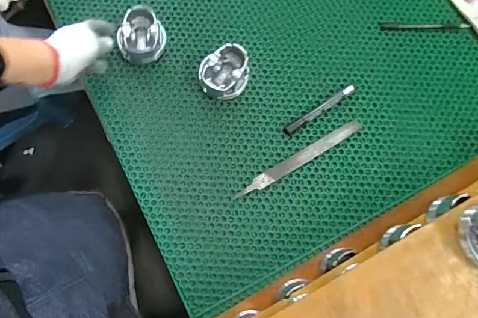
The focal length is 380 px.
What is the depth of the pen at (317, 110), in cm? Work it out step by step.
Opposite edges: (284, 133), (354, 86)
Real size across the view: about 13.8 cm
Size in the image = sqrt((354 - 284)^2 + (133 - 86)^2) = 84 px
Distance from the camera = focal length * real size / size in the image = 380 * 13.8 / 84 = 62.4 cm
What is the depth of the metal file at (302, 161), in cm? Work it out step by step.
Opposite edges: (233, 198), (359, 124)
Real size across the view: about 23.2 cm
Size in the image = sqrt((359 - 233)^2 + (198 - 124)^2) = 146 px
Distance from the camera = focal length * real size / size in the image = 380 * 23.2 / 146 = 60.4 cm
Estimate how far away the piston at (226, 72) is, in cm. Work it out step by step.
Opposite edges: (224, 44), (224, 100)
Real size across the view: about 9.4 cm
Size in the image = 100 - 44 = 56 px
Distance from the camera = focal length * real size / size in the image = 380 * 9.4 / 56 = 63.8 cm
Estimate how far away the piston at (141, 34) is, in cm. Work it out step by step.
Opposite edges: (141, 5), (141, 65)
Real size across the view: about 10.2 cm
Size in the image = 65 - 5 = 60 px
Distance from the camera = focal length * real size / size in the image = 380 * 10.2 / 60 = 64.6 cm
